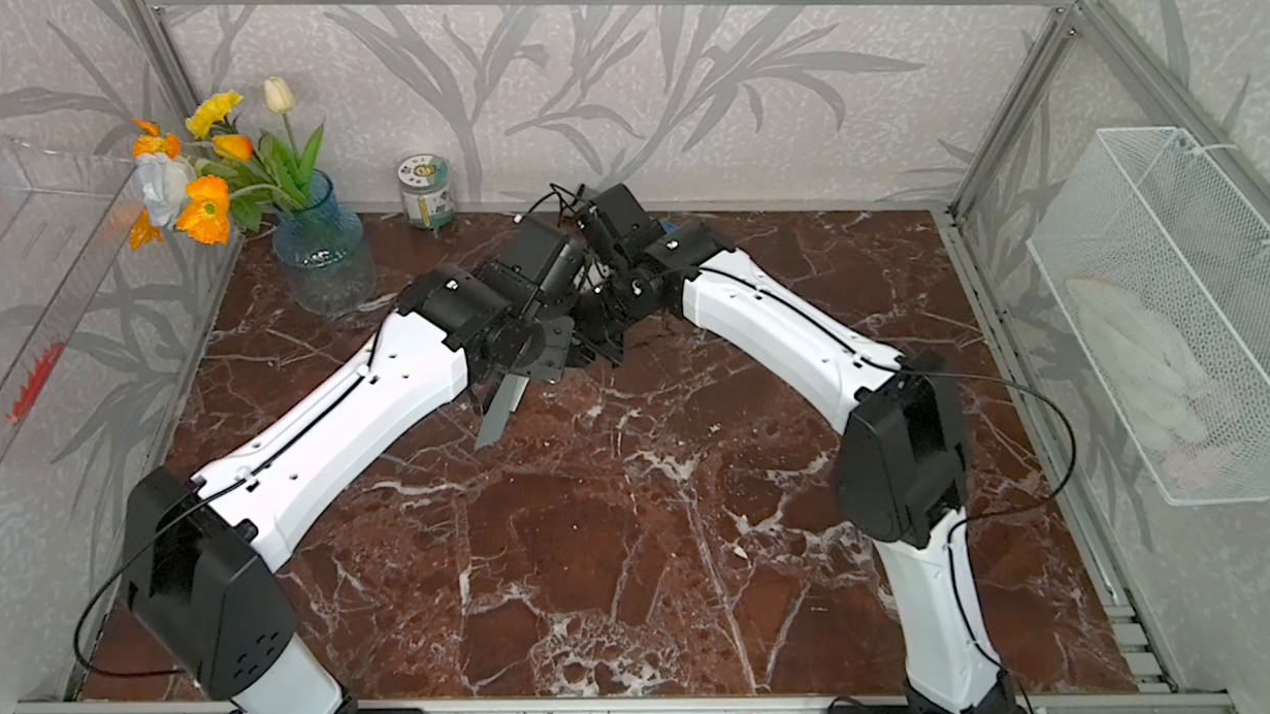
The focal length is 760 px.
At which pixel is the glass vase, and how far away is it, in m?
(321, 248), 1.021 m
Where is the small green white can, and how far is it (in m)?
(429, 199), 1.169 m
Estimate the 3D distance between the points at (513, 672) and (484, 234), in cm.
63.7
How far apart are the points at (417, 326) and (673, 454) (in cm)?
52.8
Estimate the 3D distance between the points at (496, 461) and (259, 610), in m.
0.526
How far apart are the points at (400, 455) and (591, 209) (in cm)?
43.3
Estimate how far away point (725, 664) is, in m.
0.805
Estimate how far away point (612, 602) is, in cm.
84.6
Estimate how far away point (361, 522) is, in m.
0.907
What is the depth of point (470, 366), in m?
0.545
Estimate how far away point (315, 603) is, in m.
0.845
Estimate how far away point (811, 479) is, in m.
0.940
